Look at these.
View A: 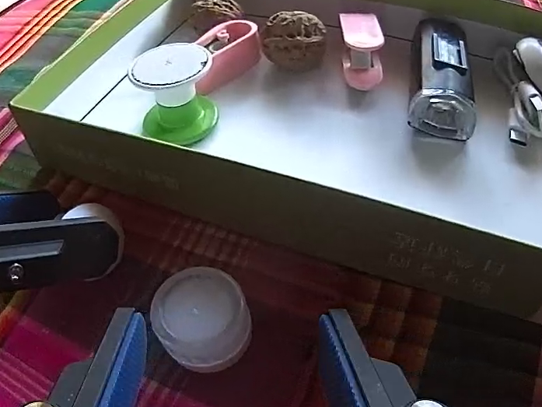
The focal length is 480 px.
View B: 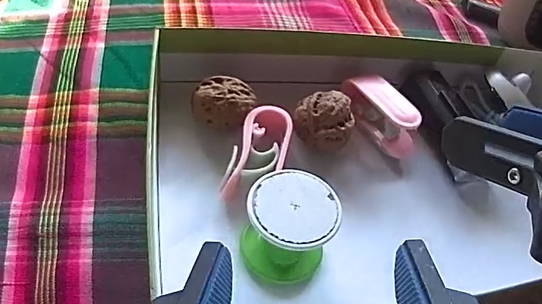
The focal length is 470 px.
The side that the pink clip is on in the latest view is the right.
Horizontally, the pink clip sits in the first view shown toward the right.
